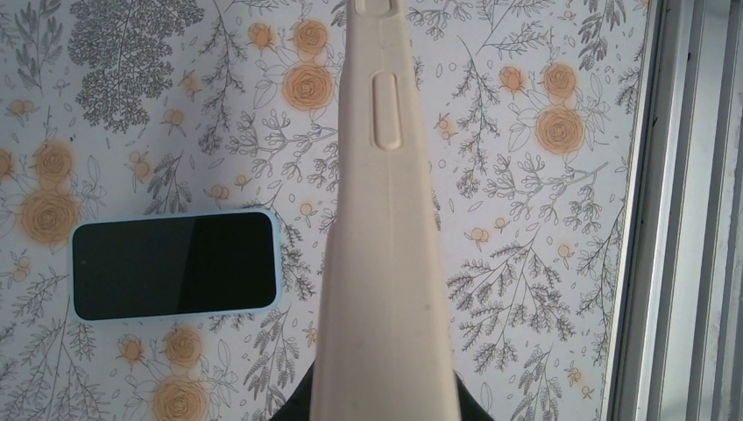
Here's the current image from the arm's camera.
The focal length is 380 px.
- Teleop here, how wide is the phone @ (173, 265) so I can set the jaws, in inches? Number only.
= 2.8
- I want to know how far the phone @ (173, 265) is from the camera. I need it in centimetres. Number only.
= 27.5
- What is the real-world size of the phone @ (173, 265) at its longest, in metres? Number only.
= 0.151
